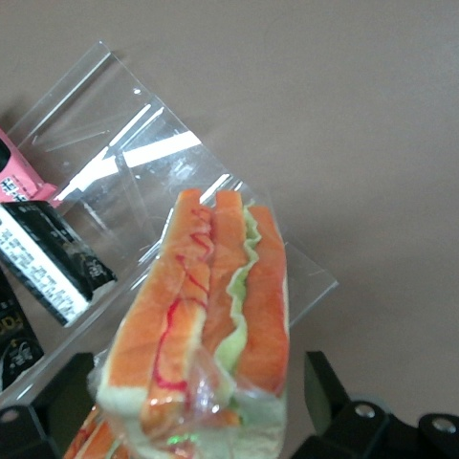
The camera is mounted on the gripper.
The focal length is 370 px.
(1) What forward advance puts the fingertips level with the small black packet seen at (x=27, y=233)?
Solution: 4.9 centimetres
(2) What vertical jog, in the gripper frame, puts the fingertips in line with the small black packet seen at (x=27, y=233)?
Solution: up 4.5 centimetres
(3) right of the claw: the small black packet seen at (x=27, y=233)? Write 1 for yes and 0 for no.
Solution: 0
